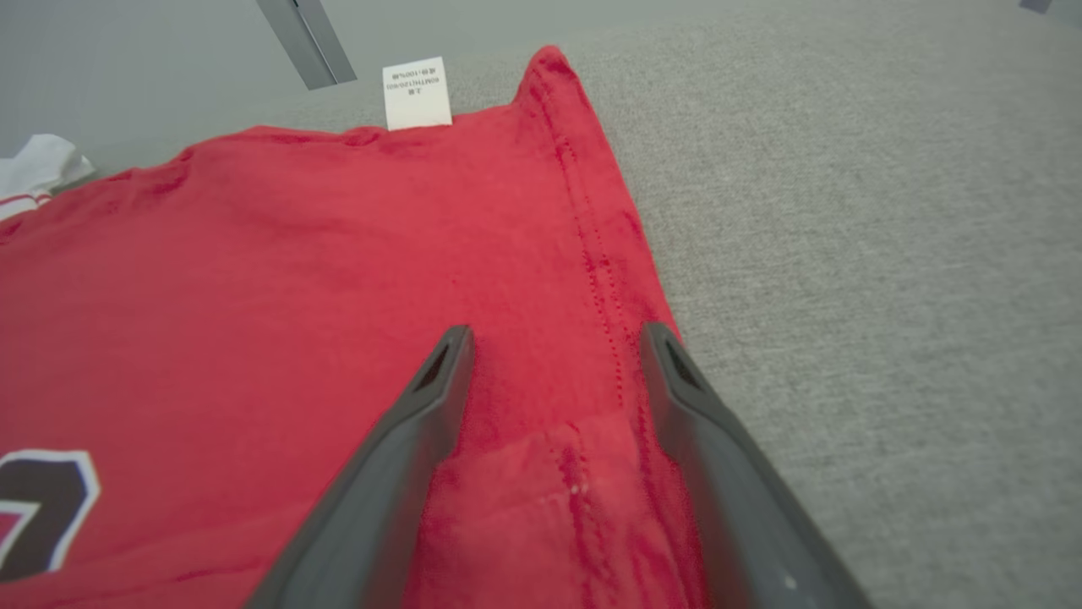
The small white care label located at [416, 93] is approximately 2.6 cm in width.
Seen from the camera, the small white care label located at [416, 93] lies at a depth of 17.3 cm.
